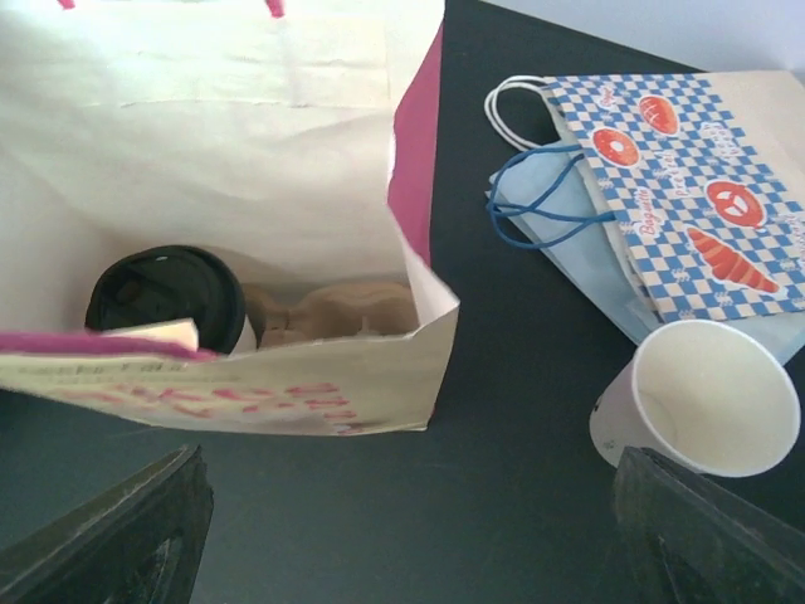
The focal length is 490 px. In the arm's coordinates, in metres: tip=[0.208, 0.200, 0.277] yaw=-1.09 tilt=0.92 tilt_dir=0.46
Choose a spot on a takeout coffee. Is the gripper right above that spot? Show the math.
Takeout coffee: at (698, 397)
Where the gripper would land: (405, 530)
Error right in the picture ~ 0.195 m
Error up in the picture ~ 0.078 m
Picture right, in the arm's axes = (cos(yaw), sin(yaw)) = (cos(-1.09), sin(-1.09)) = (0.462, -0.887)
Picture up, in the arm's axes = (-sin(yaw), cos(yaw)) = (0.887, 0.462)
Move = error right * picture right + error up * picture up = 0.195 * (0.462, -0.887) + 0.078 * (0.887, 0.462) = (0.159, -0.137) m
Goal = tip + move = (0.208, 0.200) + (0.159, -0.137) = (0.367, 0.063) m
Distance to move = sqrt(0.159**2 + (-0.137)**2) = 0.210 m
Lined up (within 0.02 m)? 0.210 >= 0.02, so no
